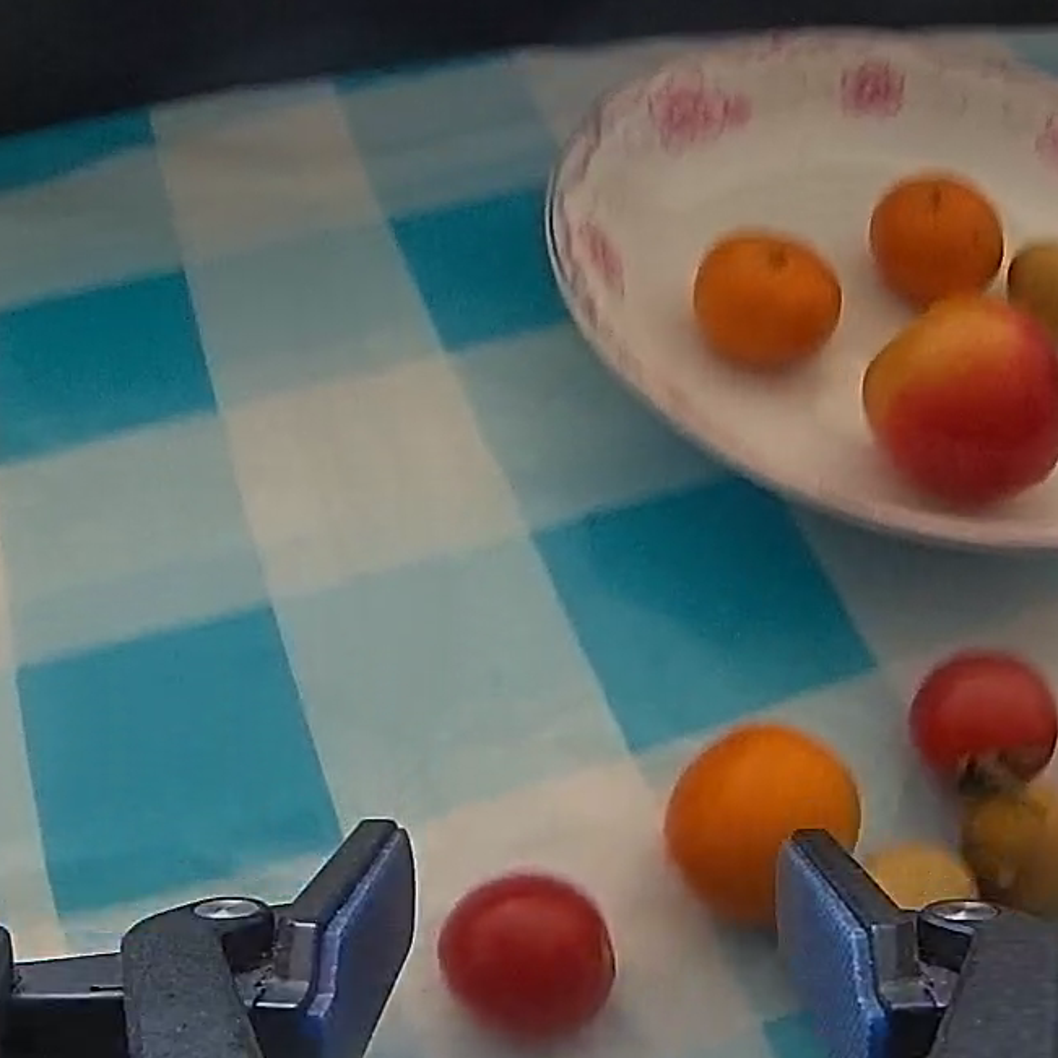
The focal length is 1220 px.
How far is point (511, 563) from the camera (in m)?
0.251
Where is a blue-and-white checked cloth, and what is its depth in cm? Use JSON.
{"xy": [96, 514], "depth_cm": 24.9}
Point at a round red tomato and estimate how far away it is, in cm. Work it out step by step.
Position in the image: (529, 954)
Endpoints: (454, 994), (602, 920)
Apparent span = sqrt((602 - 454)^2 + (994 - 920)^2) = 165 px
True span: about 2.6 cm
Distance = focal length * true span / apparent span = 1220 * 2.6 / 165 = 19.2 cm
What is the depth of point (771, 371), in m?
0.275
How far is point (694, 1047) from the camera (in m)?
0.196
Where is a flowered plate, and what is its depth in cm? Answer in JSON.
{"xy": [790, 132], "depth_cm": 32.0}
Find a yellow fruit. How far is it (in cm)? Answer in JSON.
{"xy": [1034, 852], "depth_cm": 19.7}
